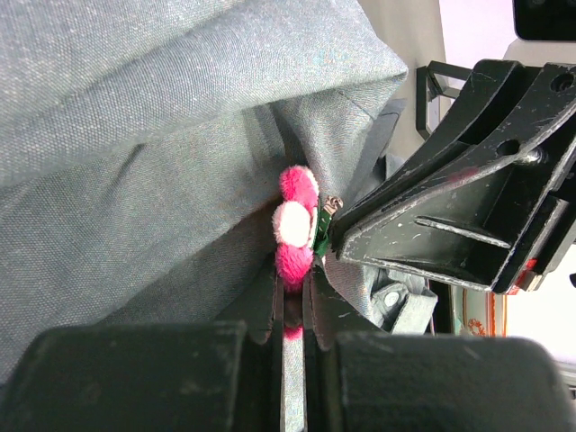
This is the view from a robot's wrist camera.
does the brooch fall within 0.76 inches of gripper tips
Yes or no? -> no
